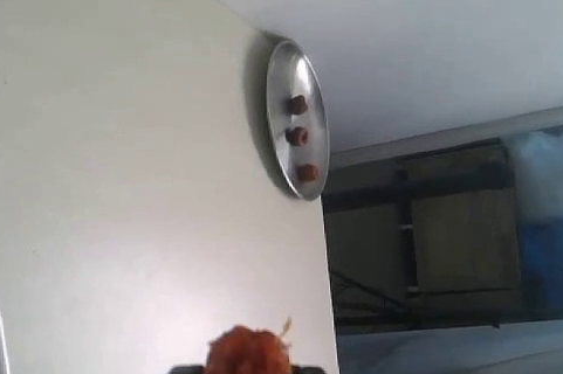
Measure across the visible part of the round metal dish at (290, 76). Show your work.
Physical size ~ 20.4 cm
Edge pixels: (281, 42), (312, 199)
Size in the image = sqrt((312 - 281)**2 + (199 - 42)**2) = 160 px
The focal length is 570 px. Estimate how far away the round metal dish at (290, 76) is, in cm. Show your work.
Distance from the camera = focal length * physical size / size in the image = 570 * 20.4 / 160 = 72.7 cm
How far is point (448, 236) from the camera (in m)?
3.548
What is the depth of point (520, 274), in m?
3.381
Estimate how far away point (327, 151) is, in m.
0.839
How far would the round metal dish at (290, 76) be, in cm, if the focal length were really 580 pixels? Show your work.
Distance from the camera = focal length * physical size / size in the image = 580 * 20.4 / 160 = 74.0 cm
